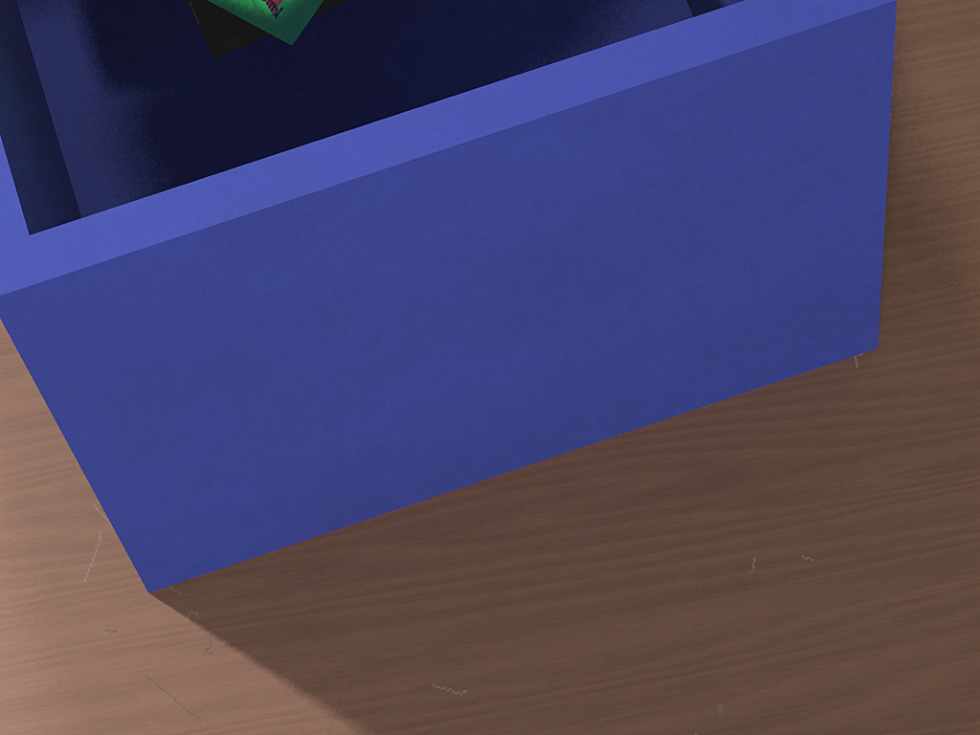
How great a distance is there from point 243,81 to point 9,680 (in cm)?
18.1

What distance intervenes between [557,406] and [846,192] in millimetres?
98

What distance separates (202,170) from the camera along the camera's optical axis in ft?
2.720

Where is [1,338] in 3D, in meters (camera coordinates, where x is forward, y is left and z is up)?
(0.816, 0.132, 0.008)

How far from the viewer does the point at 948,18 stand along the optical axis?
831 mm

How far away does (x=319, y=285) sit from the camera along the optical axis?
0.667 metres

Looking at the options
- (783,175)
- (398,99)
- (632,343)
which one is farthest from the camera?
(398,99)

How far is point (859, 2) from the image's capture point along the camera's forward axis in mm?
638

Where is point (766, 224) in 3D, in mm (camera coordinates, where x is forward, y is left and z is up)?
(709, -65, 34)

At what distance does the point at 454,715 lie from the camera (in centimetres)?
75.9

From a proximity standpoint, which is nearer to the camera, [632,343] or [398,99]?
[632,343]

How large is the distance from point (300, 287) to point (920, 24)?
0.243m

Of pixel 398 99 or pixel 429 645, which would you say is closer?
pixel 429 645

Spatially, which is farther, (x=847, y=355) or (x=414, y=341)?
(x=847, y=355)

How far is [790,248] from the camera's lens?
724mm

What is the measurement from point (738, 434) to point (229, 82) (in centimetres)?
17.6

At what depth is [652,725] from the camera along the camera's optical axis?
75.3 centimetres

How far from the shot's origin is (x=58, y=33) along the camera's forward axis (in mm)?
852

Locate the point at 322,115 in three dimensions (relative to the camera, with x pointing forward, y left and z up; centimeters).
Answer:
(83.3, 4.6, 6.9)

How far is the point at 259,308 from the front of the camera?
0.667 metres

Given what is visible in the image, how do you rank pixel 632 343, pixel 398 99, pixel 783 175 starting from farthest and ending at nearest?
pixel 398 99 → pixel 632 343 → pixel 783 175

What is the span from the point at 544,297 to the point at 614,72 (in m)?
0.084

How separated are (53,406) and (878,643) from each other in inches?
8.62
